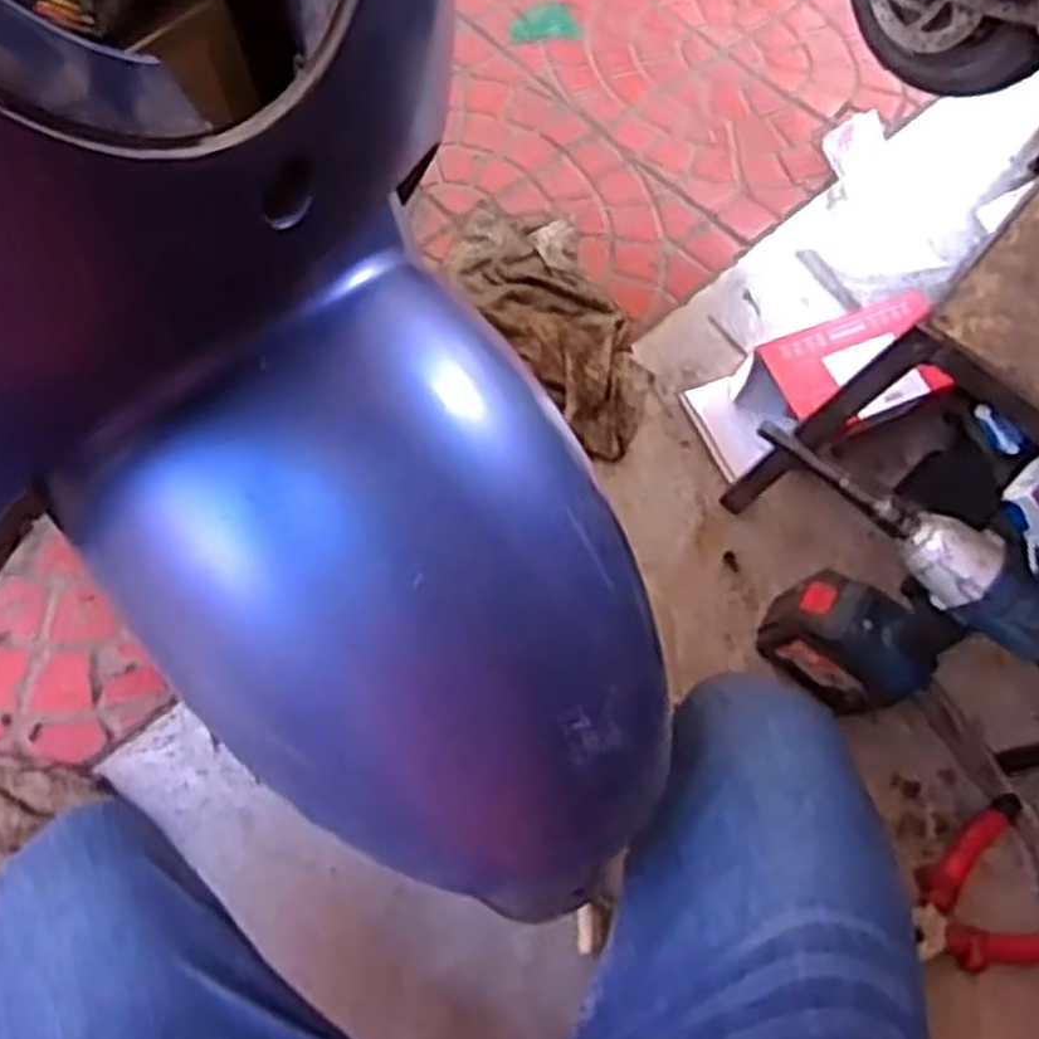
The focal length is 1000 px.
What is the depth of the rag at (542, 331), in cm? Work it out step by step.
Edges: (467, 221), (636, 434)
Actual size ≈ 30.0 cm
Apparent size = √((636 - 467)² + (434 - 221)²) = 272 px
Distance = focal length · actual size / apparent size = 1000 · 30.0 / 272 = 110.3 cm
